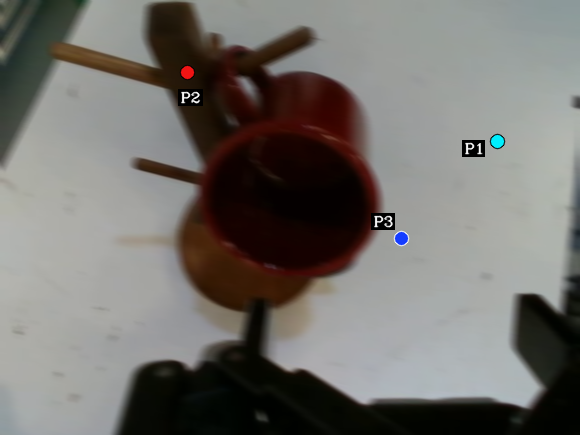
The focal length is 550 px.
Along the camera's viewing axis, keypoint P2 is 0.279 m out.
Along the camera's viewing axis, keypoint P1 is 0.572 m out.
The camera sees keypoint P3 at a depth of 0.539 m.
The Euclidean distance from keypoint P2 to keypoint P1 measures 0.396 m.
